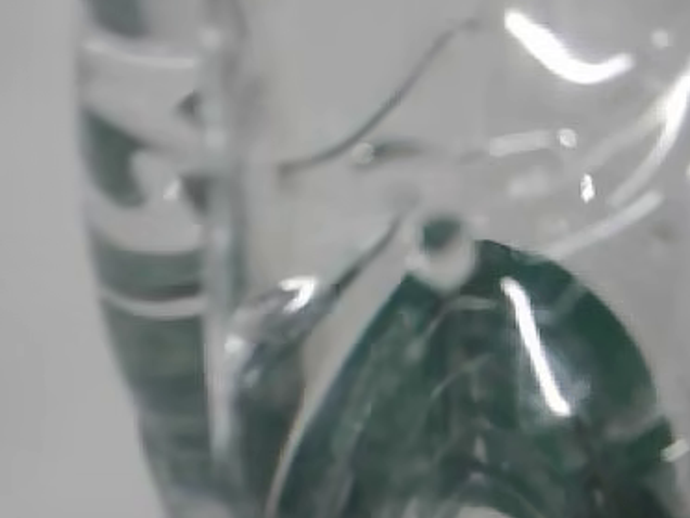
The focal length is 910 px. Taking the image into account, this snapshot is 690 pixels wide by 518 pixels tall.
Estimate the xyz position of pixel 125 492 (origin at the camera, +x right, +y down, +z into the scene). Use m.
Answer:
(-0.088, 0.094, 0.376)

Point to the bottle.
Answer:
[414, 297]

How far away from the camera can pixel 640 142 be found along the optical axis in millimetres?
320

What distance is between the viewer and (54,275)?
1.040 feet

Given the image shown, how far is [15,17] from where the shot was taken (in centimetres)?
28.8

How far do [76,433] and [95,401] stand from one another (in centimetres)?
1.4

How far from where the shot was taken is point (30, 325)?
0.307 meters

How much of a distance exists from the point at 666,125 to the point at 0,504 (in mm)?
259

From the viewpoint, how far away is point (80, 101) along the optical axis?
314mm

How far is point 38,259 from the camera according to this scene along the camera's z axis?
1.011ft

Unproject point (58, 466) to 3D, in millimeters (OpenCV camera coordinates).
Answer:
(-100, 73, 332)

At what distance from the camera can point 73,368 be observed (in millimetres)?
333

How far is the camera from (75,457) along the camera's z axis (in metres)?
0.340
